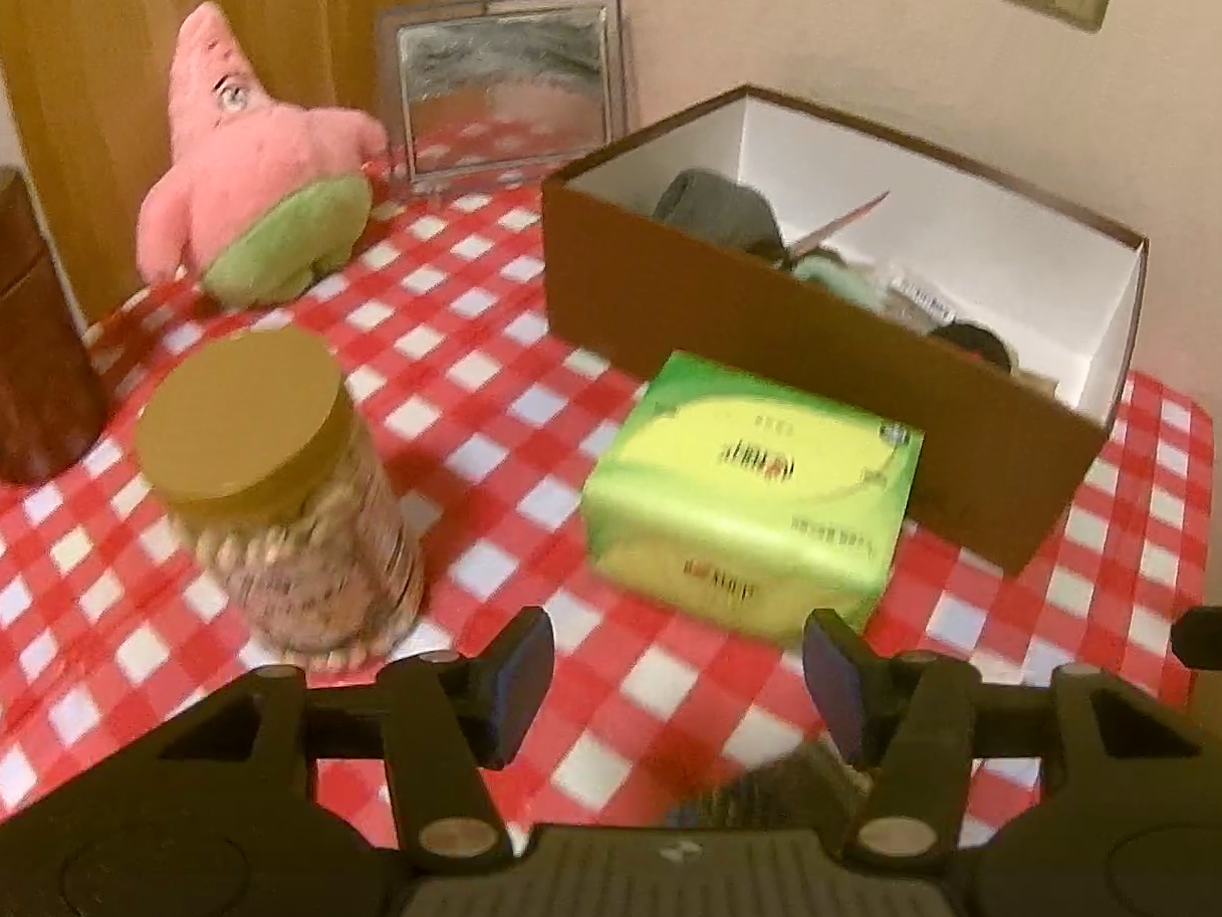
Operator: Which direction, left or right, would a camera pan that heads away from the brown canister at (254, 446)?
Robot: right
Operator: Suppose the lens faces south horizontally: is the brown canister more to the west or east of the image centre?
Robot: east
